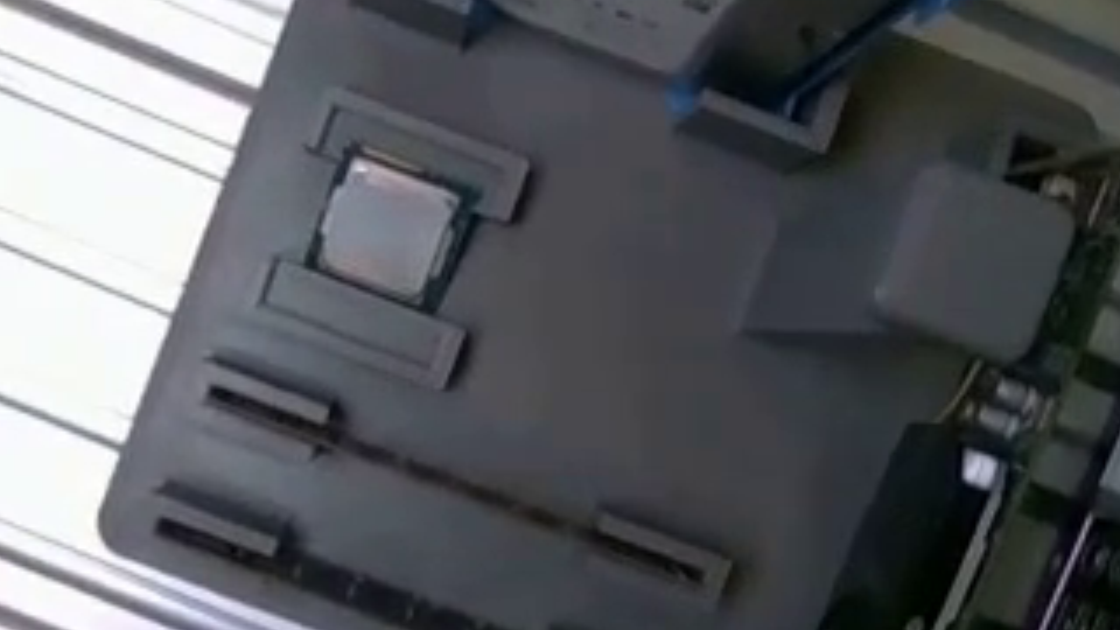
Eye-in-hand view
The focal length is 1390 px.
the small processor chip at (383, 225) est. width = 3.5 centimetres
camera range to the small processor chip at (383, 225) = 36.2 centimetres
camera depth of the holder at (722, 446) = 37.1 centimetres
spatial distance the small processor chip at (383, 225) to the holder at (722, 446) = 10.8 centimetres
